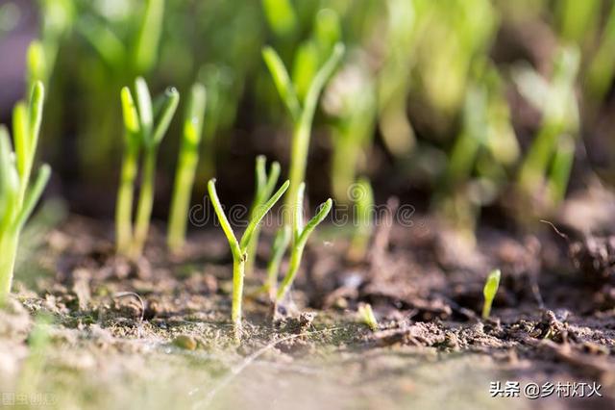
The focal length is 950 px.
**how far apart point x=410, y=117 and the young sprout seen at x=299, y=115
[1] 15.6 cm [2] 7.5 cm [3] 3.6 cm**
[2]

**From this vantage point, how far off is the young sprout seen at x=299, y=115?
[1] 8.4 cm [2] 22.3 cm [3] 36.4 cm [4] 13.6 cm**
[2]

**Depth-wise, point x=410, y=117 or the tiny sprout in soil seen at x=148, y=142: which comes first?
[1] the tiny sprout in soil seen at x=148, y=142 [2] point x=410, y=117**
[1]

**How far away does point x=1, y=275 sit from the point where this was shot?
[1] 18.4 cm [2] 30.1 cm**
[1]

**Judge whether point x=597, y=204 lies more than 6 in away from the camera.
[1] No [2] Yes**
[2]

